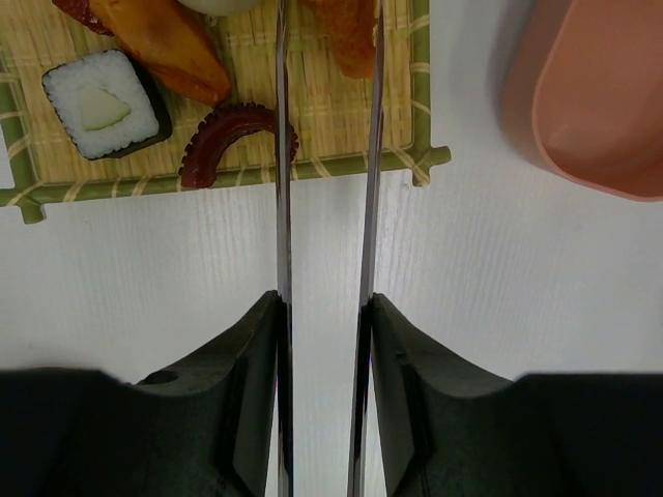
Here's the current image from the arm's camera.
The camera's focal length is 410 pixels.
**How far does the mat at [404, 155] sit from the food at [171, 47] (mm)? Return JSON.**
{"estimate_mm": 116}

**How far apart are the spot at pixel [523, 292] and the spot at pixel [539, 228] in real space, point to point (mm)? Return JSON.**
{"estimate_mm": 42}

**Tell me if the spot at pixel [523, 292] is nearer to the camera than 600 mm. Return JSON.**
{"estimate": true}

**Give the depth of the food at [171, 47] relative to the camera. Give it in mm. Return JSON.**
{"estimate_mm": 175}

**How far from the camera would you say the spot at pixel [539, 228] is (mm)? Return JSON.**
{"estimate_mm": 236}

**How far from the spot at pixel [44, 446] is the spot at pixel [167, 146] (mm)? Return JSON.**
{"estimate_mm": 201}

**Find the distance between the mat at [404, 155] and the camera. Give it in mm. Return JSON.**
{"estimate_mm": 197}

